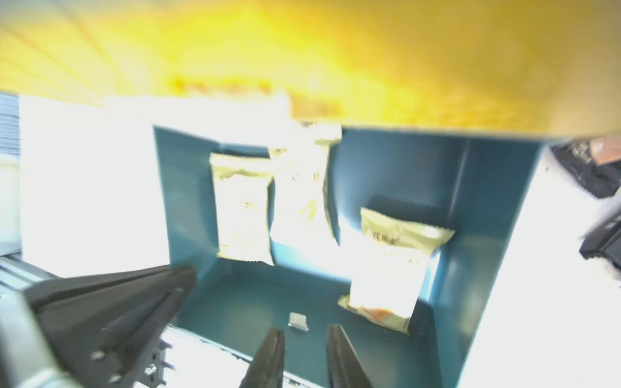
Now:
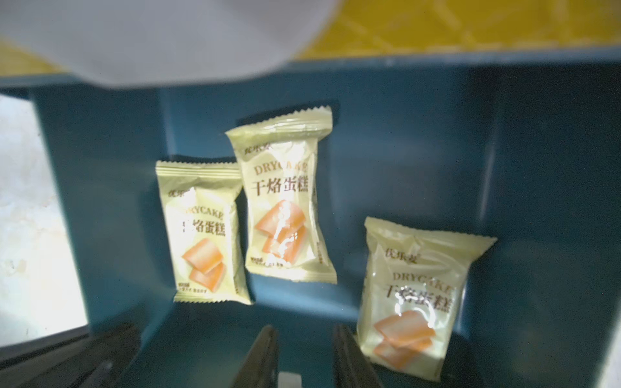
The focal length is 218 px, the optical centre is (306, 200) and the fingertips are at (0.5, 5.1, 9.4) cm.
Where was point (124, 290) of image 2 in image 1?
[188, 244]
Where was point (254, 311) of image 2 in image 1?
[275, 270]
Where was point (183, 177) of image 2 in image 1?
[230, 166]
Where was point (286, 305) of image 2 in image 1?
[298, 268]
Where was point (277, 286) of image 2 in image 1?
[292, 254]
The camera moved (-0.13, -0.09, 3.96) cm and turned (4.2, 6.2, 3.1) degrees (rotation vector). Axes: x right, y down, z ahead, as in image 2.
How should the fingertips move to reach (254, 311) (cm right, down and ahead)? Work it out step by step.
Same point in image 1: (275, 270)
Lens distortion: small, but non-square pixels can throw off triangulation
Estimated depth ≈ 17.8 cm
Right of the camera ≈ -4.3 cm
Down from the camera ≈ 8.4 cm
Offset = (right, down, depth) - fingertips = (-4.3, 8.4, 17.8) - (0.5, 5.1, 9.4) = (-4.8, 3.3, 8.4) cm
Is that point where the fingertips would close? no
